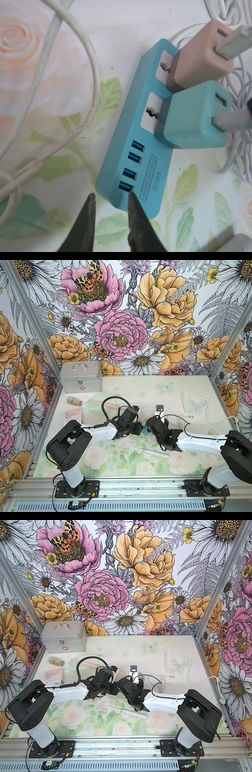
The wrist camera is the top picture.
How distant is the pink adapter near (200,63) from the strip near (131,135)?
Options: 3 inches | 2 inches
3 inches
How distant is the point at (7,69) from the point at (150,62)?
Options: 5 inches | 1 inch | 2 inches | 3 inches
5 inches
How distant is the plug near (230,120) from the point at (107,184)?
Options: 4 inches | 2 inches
4 inches
